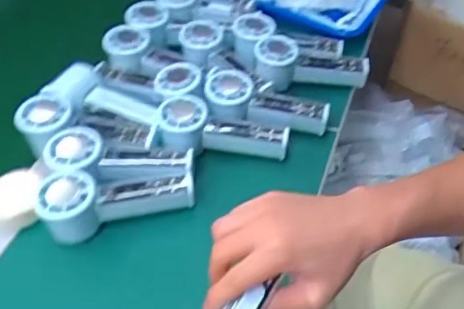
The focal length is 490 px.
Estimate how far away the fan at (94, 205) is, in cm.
52.0
